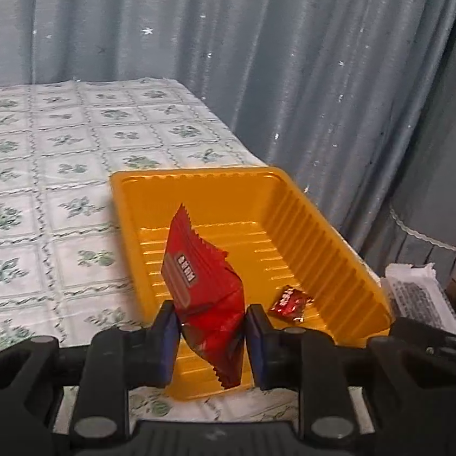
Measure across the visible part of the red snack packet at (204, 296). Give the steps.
Real size: about 2.4 cm
Edges: (175, 308), (242, 283)
Size in pixels = sqrt((242 - 175)^2 + (308 - 283)^2) = 72 px
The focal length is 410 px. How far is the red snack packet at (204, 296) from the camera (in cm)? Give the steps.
Depth = focal length * real size / size in pixels = 410 * 2.4 / 72 = 13.7 cm
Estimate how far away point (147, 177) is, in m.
0.44
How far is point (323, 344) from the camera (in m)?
0.10
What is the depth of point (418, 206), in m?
1.25
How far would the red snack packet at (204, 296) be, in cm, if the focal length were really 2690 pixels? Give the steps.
Depth = focal length * real size / size in pixels = 2690 * 2.4 / 72 = 89.7 cm
